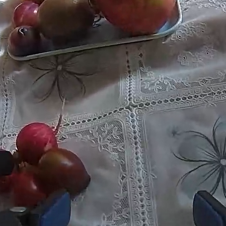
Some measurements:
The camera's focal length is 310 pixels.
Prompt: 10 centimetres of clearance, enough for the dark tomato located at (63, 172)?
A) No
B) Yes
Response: B

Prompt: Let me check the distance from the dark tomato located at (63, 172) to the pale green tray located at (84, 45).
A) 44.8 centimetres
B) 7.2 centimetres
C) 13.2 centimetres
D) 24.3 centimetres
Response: C

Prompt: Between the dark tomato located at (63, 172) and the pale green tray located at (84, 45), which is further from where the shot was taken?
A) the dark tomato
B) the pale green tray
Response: B

